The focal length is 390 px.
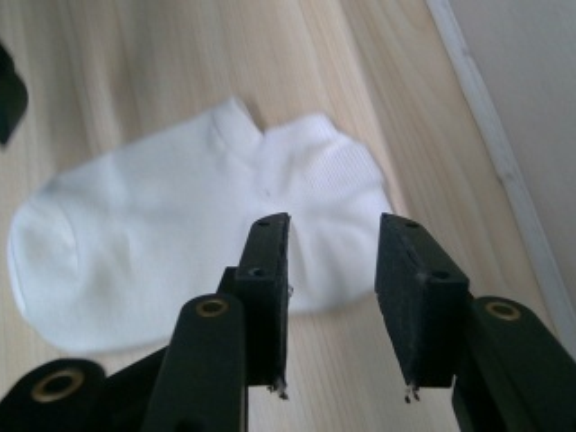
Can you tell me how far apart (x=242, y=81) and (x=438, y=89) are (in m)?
0.084

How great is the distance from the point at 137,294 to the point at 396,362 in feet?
0.338

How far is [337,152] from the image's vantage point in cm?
15.6

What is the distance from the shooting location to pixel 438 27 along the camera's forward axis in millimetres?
168

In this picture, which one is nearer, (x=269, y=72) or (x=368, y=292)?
(x=368, y=292)

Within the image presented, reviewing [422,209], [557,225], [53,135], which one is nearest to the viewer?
[557,225]

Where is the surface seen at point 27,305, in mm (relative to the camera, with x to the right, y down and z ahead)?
(-105, 36, 159)

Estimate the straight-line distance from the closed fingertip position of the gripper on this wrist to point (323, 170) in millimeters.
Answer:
52

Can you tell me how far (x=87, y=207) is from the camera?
0.545 feet

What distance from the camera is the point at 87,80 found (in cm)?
17.9

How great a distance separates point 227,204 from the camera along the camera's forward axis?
0.528ft

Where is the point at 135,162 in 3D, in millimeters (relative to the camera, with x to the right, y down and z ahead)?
(-65, -23, 168)

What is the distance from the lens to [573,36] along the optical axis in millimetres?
102

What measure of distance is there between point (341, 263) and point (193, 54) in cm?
11.4

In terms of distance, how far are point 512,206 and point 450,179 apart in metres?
0.025

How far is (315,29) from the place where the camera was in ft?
0.572

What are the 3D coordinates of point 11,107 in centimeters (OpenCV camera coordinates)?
(-8.3, -3.3, 11.9)

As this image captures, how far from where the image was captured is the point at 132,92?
17.6 cm

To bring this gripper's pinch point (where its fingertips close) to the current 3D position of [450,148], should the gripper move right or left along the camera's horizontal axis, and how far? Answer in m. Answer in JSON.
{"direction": "right", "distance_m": 0.056}

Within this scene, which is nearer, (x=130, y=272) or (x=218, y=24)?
(x=130, y=272)

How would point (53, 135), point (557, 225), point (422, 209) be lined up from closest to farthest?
1. point (557, 225)
2. point (422, 209)
3. point (53, 135)

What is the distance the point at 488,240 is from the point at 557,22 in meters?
0.076

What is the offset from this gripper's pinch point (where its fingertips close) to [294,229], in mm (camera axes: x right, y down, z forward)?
(-8, -1, 44)

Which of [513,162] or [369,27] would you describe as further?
[369,27]

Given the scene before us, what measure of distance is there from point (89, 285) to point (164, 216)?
0.041 metres

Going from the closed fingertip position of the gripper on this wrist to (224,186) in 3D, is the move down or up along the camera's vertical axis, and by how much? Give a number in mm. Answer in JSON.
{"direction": "up", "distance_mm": 19}

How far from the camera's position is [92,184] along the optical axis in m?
0.168
